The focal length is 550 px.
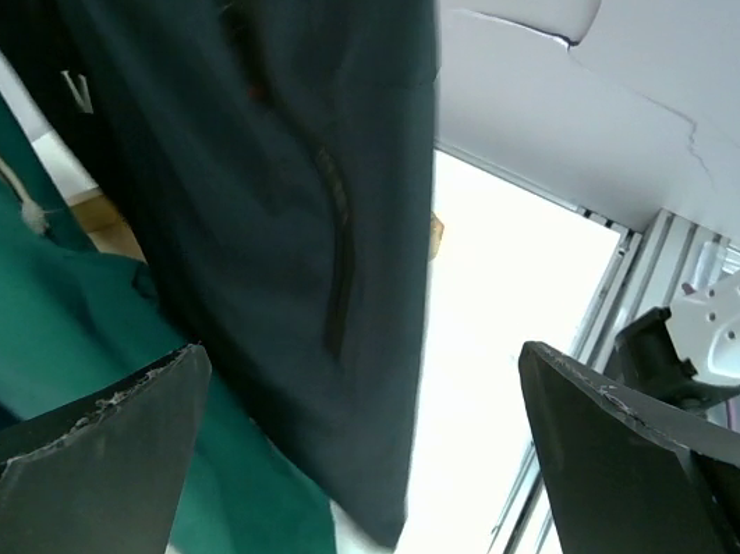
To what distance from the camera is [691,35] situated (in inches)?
21.55

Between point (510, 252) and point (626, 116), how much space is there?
0.684ft

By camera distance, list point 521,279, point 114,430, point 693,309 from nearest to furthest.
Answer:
point 114,430
point 693,309
point 521,279

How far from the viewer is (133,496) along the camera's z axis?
0.10 m

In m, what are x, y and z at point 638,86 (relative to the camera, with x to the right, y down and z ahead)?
(0.299, -0.213, 0.607)

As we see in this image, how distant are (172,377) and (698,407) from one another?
43.8cm

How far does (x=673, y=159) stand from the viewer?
637mm

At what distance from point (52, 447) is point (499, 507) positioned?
45.4cm

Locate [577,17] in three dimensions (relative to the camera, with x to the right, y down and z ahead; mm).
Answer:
(227, -285, 598)

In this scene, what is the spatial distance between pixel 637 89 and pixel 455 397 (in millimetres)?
402

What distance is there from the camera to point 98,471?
8.9cm

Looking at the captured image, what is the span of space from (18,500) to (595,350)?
57.5cm

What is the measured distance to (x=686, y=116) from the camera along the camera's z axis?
59.9 centimetres

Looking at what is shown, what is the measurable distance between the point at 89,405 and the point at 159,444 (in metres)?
0.02

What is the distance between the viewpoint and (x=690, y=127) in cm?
60.4

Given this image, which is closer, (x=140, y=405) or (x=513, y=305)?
(x=140, y=405)

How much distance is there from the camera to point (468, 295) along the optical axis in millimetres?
598

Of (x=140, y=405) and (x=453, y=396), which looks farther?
(x=453, y=396)

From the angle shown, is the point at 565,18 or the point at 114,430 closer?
the point at 114,430

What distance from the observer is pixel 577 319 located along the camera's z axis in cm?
59.1

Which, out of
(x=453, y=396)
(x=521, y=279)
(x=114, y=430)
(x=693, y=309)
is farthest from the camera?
(x=521, y=279)

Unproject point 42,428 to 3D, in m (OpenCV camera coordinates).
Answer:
(-0.055, 0.025, 0.088)

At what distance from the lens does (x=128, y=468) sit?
0.10m
